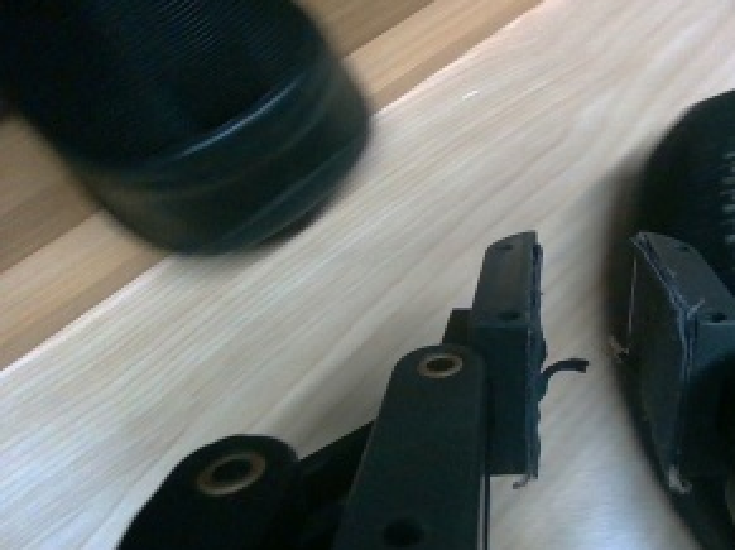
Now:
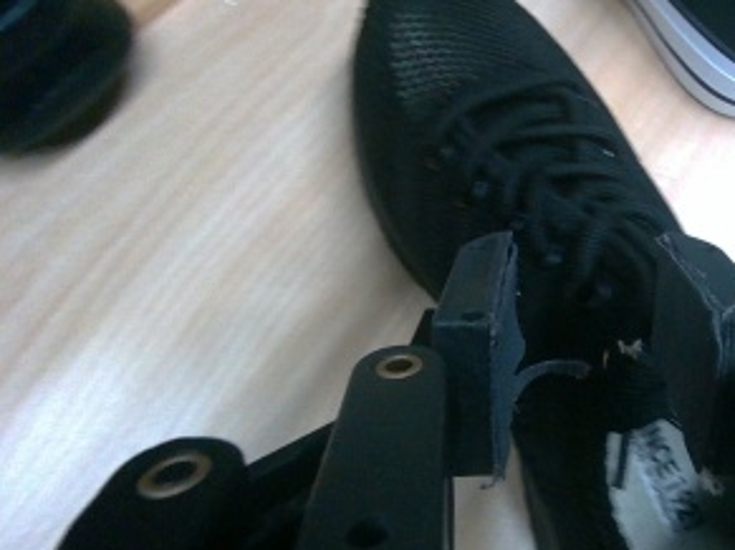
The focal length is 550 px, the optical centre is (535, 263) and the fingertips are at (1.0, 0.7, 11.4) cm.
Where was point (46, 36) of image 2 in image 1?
[290, 134]
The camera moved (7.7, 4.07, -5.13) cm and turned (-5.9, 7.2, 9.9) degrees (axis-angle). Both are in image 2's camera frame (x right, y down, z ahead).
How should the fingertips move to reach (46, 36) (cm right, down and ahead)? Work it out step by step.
Same point in image 1: (290, 134)
Lens distortion: small
With the camera's turn undone = (290, 134) rotated by (5.9, -7.2, -9.9) degrees = (167, 117)
Disparity in x = 167 - 46 = 121 px
Pixels from centre = 167 - 535 = -368 px
Depth = (focal length * move right - pixels from centre * move ahead) / disparity = (550 * 7.7 - (-368) * (-5.13)) / 121 = (4235 - 1887.84) / 121 = 2347.16 / 121 = 19.4 cm
Right of the camera ~ -17.4 cm
Down from the camera ~ -8.1 cm
From the fingertips = (right, down, depth) - fingertips = (-17.4, -8.1, 19.4) - (1.0, 0.7, 11.4) = (-18.4, -8.8, 8.0) cm
Would closing now pinch that exact spot? no
